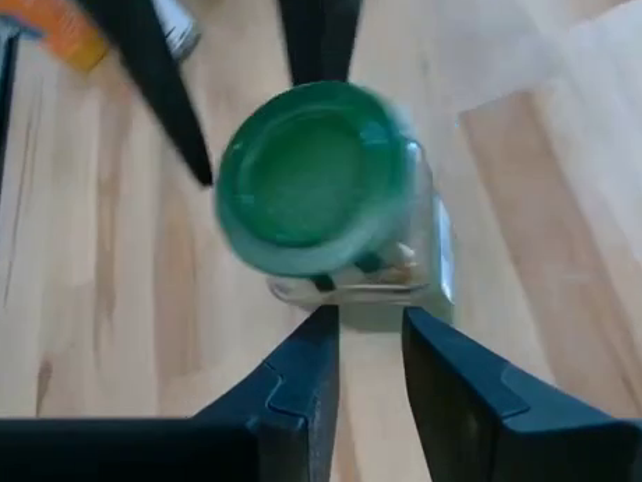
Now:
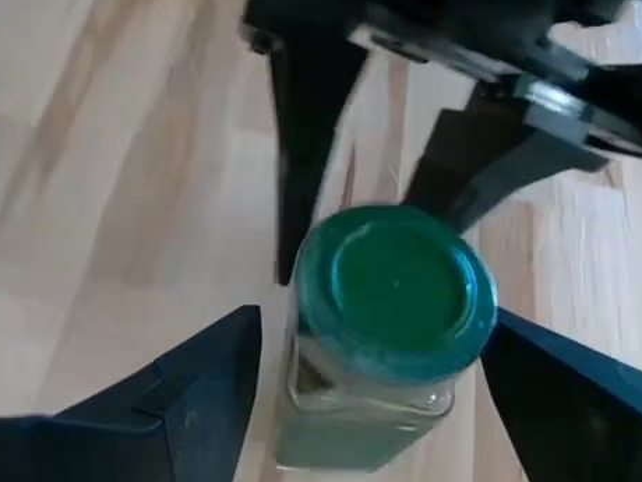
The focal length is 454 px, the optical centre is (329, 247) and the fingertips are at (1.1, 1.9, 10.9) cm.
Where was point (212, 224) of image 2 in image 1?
[226, 290]
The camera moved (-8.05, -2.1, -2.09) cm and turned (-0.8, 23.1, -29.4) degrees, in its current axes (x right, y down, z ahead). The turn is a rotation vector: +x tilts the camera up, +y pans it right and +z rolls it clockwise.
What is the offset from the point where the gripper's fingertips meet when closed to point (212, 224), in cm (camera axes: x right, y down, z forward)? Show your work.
Same point in image 1: (226, 290)
Lens distortion: small
With the camera's turn undone = (226, 290) rotated by (0.8, -23.1, 29.4) degrees = (1, 171)
Parallax in x = 1 - 212 = -211 px
Pixels from centre = 1 - 329 = -328 px
Depth = (focal length * move right - pixels from centre * move ahead) / parallax = (454 * (-8.05) - (-328) * (-2.09)) / (-211) = (-3654.7 - 685.52) / (-211) = -4340.22 / (-211) = 20.6 cm
Right of the camera = (x - centre x) * depth / focal length = (212 - 329) * 20.6 / 454 = -5.3 cm
Down from the camera = (y - centre y) * depth / focal length = (224 - 247) * 20.6 / 454 = -1.0 cm
From the fingertips = (right, down, depth) - fingertips = (-5.3, -1.0, 20.6) - (1.1, 1.9, 10.9) = (-6.4, -2.9, 9.7) cm
If I closed now, would that point be between the fingertips? no
